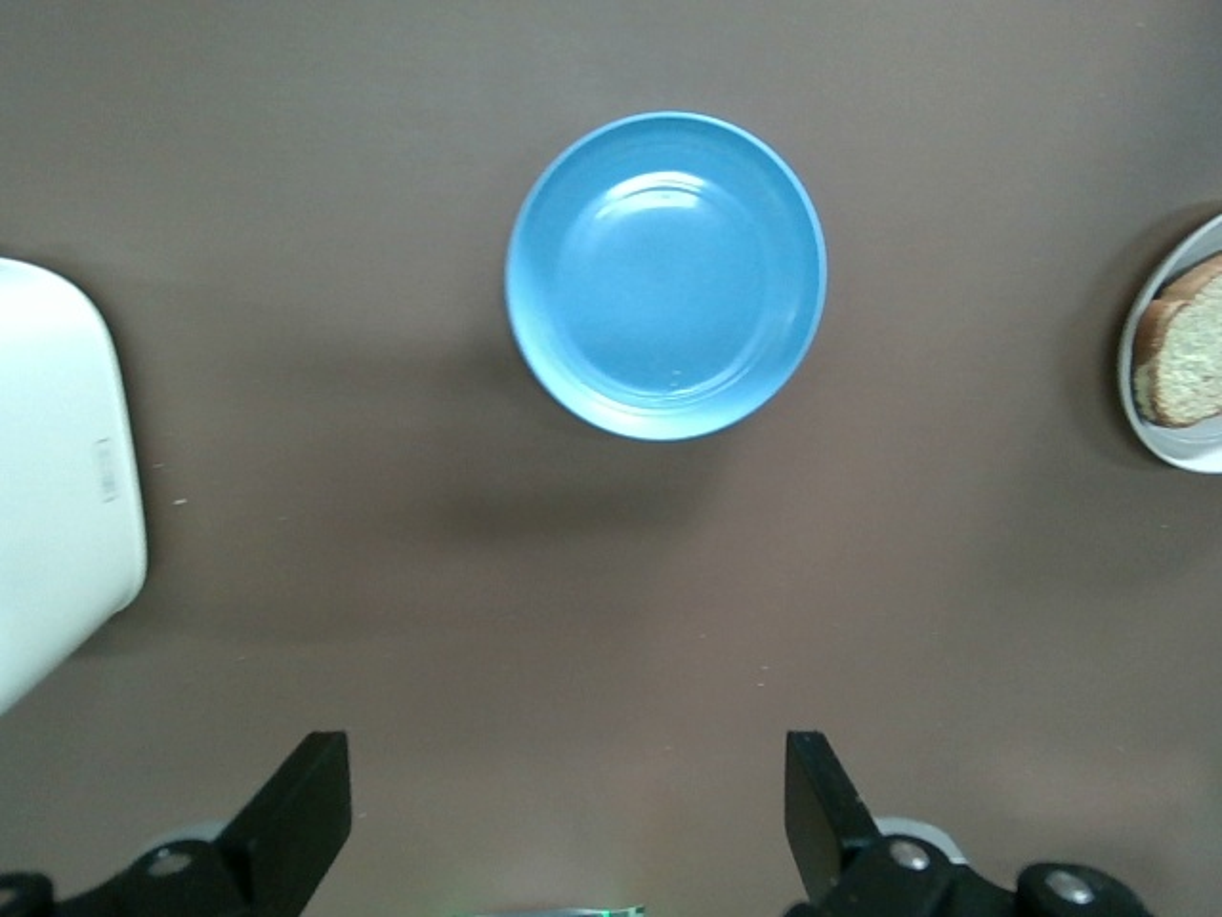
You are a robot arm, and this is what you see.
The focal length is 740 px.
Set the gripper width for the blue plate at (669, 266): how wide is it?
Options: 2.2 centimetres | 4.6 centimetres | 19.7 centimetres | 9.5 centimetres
19.7 centimetres
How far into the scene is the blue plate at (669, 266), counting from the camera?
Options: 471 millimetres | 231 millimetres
471 millimetres
